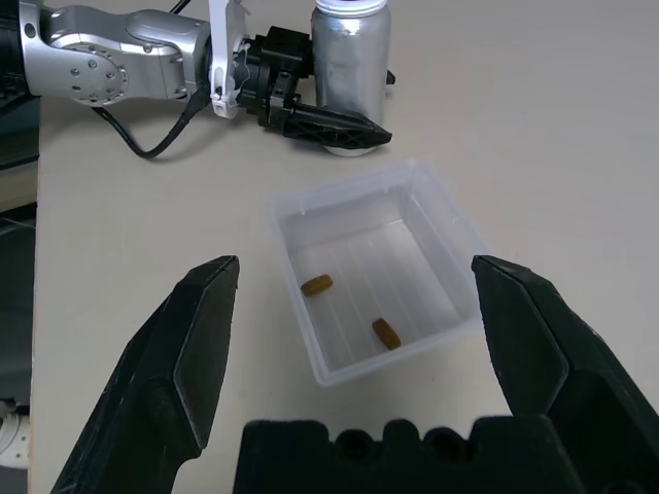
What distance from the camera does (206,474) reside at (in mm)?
182

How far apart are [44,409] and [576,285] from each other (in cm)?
29.5

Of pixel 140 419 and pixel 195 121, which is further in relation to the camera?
pixel 195 121

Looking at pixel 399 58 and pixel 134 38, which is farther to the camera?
pixel 399 58

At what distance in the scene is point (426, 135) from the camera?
0.326 meters

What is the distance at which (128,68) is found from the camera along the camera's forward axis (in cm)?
27.9

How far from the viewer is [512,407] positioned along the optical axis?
0.097 metres

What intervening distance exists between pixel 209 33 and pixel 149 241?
0.499 ft

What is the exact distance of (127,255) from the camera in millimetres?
263

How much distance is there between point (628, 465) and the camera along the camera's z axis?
0.220ft

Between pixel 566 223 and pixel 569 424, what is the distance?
221 mm

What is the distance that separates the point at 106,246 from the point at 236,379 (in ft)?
0.441

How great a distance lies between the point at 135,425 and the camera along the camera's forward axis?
67 mm

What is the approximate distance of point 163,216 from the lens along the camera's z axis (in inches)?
11.17

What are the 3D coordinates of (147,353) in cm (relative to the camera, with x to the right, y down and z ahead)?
(-3.3, 2.0, 7.6)

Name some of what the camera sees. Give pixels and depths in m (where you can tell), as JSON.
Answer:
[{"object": "upright bottle", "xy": [350, 57], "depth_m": 0.260}, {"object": "clear box", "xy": [360, 268]}]

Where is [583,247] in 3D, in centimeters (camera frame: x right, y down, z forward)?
(16.3, 0.0, 25.1)

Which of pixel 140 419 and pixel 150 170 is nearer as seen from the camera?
pixel 140 419
